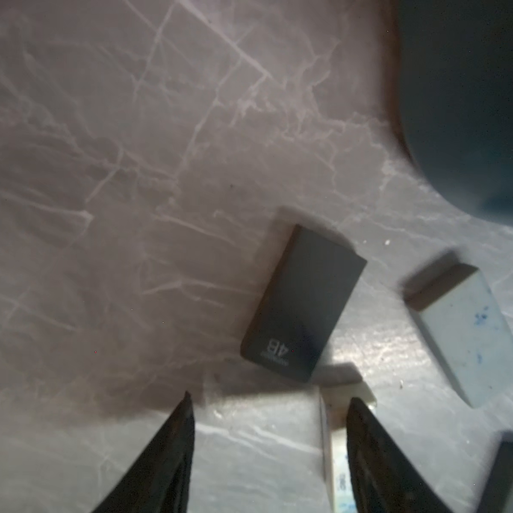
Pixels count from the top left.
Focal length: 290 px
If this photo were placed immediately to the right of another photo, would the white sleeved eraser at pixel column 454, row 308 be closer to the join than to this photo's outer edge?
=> No.
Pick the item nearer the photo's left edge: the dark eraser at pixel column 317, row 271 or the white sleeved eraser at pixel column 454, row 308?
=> The dark eraser.
